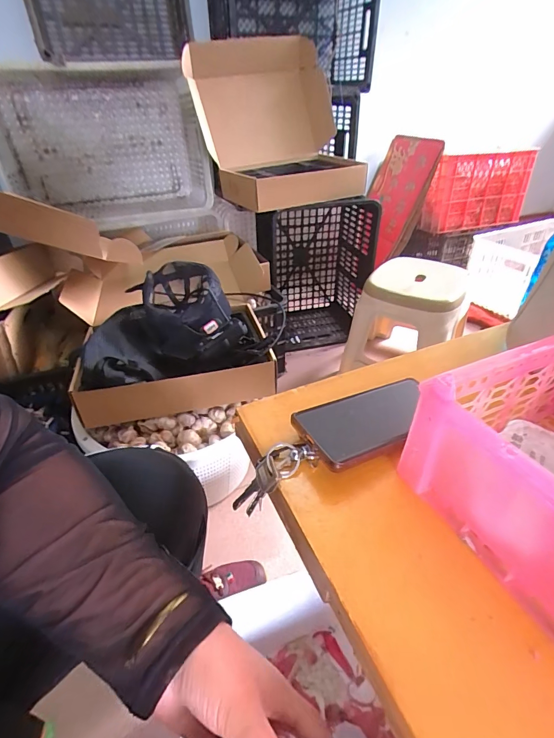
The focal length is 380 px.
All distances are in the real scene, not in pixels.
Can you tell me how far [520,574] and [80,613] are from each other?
11.65 inches

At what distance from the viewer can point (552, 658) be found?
0.23m

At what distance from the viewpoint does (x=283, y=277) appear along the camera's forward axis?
135.5 centimetres

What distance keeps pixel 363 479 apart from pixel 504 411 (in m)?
0.14

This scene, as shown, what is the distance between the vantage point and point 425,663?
0.740 ft

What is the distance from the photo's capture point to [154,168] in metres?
1.24

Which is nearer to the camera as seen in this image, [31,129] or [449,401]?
[449,401]

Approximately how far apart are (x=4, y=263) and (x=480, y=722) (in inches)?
36.32

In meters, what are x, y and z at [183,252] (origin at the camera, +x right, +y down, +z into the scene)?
(-0.248, -0.311, 1.016)

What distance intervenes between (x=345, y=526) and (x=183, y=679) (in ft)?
0.47

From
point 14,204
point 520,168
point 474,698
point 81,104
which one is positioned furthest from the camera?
point 520,168

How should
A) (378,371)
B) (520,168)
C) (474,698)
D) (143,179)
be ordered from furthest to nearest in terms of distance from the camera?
(520,168) → (143,179) → (378,371) → (474,698)

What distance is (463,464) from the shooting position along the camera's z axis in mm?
269

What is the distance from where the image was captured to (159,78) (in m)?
1.03

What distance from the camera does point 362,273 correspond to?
129.4 cm

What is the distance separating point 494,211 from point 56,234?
157.4cm

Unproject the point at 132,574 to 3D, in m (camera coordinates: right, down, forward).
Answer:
(-0.099, 0.141, 0.261)

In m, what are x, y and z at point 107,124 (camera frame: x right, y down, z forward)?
(-0.493, -0.709, 1.105)

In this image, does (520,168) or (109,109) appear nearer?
(109,109)

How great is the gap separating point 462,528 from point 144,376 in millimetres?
536

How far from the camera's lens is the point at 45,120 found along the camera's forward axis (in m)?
1.06

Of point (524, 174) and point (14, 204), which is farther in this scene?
point (524, 174)

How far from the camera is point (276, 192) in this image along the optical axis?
0.92m
